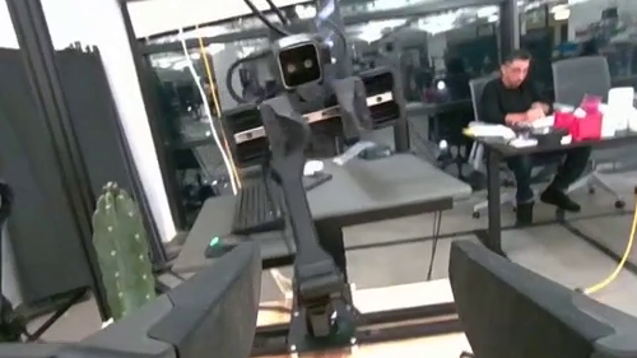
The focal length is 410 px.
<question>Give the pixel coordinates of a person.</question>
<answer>column 516, row 102</answer>
